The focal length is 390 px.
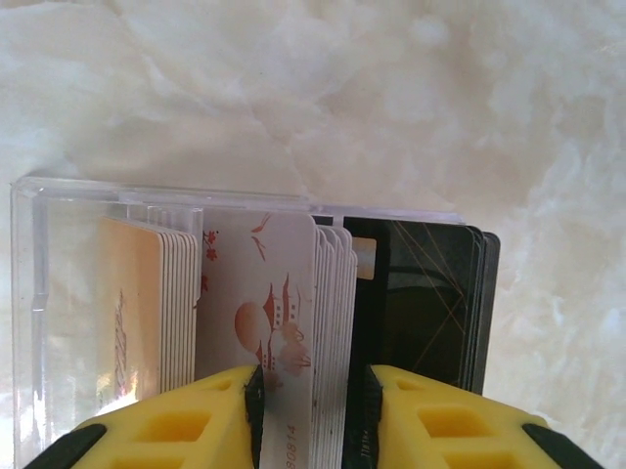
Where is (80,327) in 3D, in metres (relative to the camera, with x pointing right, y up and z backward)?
(-0.078, -0.030, -0.128)

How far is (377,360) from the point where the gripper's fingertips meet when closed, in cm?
1.7

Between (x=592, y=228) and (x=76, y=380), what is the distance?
25.7 centimetres

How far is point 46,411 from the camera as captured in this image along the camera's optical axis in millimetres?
128

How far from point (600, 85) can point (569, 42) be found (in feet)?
0.10

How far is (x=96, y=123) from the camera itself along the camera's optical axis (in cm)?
12.3

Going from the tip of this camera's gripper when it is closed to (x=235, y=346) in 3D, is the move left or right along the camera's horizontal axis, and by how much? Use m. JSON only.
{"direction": "left", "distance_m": 0.020}

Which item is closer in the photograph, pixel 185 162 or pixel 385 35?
pixel 185 162

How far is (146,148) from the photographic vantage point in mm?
129

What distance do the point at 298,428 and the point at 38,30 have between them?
0.14m

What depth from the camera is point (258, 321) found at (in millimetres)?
91

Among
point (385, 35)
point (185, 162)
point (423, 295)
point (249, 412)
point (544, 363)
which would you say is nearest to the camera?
point (249, 412)

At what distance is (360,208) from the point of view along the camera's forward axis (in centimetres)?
16.0

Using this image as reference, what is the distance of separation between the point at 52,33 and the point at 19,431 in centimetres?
12.8

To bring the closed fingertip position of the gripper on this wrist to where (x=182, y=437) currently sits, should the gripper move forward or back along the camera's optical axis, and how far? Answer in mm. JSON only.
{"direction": "back", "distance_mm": 24}

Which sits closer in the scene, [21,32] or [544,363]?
[21,32]

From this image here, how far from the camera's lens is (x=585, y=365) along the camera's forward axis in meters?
0.23

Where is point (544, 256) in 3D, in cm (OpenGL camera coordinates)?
(12.2, -0.9, -20.2)

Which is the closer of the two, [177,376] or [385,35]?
[177,376]

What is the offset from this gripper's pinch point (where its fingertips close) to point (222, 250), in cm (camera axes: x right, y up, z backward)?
(-2.3, 3.2, -0.1)

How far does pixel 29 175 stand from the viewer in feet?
0.39

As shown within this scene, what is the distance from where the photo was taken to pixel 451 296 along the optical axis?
10.3 centimetres

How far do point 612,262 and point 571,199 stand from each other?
0.05 meters

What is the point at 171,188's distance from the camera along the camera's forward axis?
0.13m

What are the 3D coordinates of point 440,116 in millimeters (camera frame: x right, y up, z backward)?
(56, 54, -169)

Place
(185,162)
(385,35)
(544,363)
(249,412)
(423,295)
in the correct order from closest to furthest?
(249,412) < (423,295) < (185,162) < (385,35) < (544,363)

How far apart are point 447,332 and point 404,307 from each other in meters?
0.01
